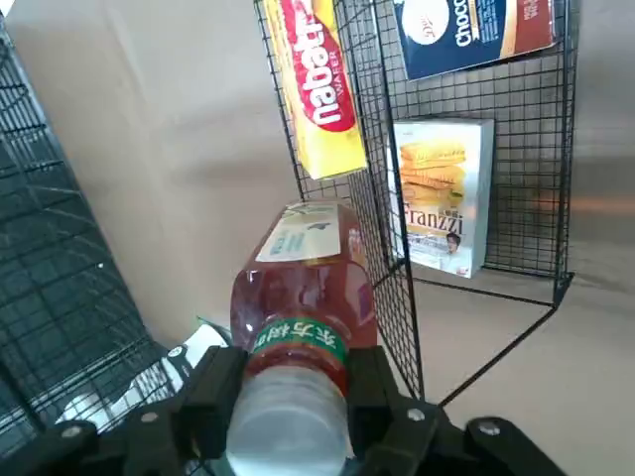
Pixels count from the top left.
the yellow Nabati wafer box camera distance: 22 cm
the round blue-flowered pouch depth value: Can't see any round blue-flowered pouch
